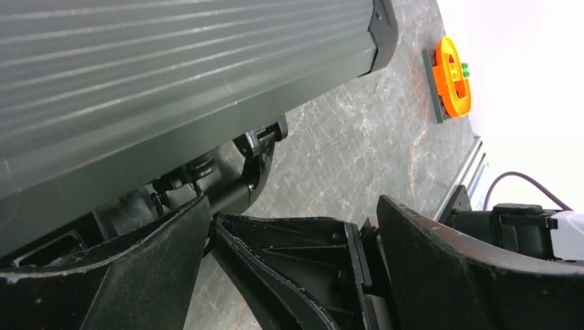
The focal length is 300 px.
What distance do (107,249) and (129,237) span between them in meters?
0.010

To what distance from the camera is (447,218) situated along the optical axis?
47.4cm

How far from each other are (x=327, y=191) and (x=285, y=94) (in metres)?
0.176

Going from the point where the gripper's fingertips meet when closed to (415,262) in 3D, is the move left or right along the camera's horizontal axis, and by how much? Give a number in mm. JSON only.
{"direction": "right", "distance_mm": 43}

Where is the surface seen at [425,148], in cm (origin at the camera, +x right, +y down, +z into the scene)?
(20.2, -2.7, 46.6)

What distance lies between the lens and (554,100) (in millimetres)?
575

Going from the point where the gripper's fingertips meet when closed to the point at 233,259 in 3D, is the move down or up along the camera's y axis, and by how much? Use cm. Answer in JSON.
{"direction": "down", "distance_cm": 3.4}

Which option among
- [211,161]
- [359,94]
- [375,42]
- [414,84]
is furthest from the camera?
[414,84]

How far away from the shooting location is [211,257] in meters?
0.204

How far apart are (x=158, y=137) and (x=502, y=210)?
476mm

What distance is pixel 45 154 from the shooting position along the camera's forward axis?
73mm

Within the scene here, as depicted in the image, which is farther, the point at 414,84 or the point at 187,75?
the point at 414,84

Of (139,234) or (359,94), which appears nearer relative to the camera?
(139,234)

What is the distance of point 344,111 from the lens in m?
0.329

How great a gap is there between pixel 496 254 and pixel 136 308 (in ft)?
0.317

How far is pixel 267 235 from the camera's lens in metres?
0.176

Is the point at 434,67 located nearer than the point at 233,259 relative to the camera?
No

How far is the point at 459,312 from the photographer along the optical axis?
0.243 ft

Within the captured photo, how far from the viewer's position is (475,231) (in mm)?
435

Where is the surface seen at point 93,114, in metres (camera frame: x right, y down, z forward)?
(-0.055, -0.014, 0.081)

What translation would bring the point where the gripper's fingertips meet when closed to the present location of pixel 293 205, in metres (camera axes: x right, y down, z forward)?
(-0.001, 0.016, 0.112)

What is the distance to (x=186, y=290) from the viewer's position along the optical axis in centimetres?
11.7

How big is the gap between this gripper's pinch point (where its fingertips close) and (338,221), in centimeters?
4.6

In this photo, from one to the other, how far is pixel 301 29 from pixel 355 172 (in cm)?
20.9

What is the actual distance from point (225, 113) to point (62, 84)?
0.048 meters

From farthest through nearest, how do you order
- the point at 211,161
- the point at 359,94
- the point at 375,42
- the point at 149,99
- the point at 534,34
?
the point at 534,34
the point at 359,94
the point at 375,42
the point at 211,161
the point at 149,99

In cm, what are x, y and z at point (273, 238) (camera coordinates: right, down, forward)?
(-1.4, 4.3, 17.5)
